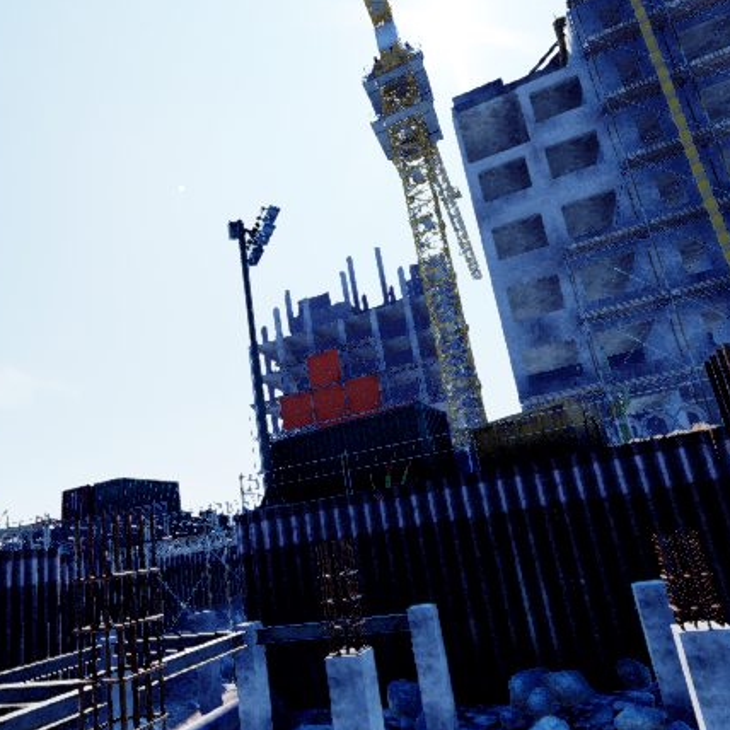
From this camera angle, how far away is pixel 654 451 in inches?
566

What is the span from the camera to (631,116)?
33426 mm

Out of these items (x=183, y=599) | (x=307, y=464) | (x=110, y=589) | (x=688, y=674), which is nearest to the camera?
(x=688, y=674)

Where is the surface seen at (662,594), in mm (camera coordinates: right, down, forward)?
(6132, 4813, 11402)

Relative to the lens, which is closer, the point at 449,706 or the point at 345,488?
the point at 449,706

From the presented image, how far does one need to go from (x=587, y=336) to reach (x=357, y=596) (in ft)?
84.2

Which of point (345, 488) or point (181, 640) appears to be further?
point (345, 488)

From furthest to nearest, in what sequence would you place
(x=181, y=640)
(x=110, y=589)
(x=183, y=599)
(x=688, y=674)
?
(x=183, y=599), (x=110, y=589), (x=181, y=640), (x=688, y=674)

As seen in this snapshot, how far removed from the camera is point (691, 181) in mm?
31411

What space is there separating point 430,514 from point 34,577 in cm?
1453

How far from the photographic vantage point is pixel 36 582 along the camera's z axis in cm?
1861

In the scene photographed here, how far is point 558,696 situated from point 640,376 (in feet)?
68.1

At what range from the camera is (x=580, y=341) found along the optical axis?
2991 centimetres

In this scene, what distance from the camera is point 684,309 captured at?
1174 inches

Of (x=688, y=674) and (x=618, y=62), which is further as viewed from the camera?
(x=618, y=62)

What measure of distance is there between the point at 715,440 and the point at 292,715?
13.7 metres

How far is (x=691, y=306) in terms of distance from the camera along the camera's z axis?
1172 inches

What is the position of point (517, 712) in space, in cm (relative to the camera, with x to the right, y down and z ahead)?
(369, 851, 1296)

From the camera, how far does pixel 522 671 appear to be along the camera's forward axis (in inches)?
548

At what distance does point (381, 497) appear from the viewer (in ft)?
53.5

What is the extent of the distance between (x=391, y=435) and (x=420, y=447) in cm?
109

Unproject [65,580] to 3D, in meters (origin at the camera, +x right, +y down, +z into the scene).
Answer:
(-14.11, 10.22, 24.11)

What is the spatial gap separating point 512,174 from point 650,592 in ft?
103
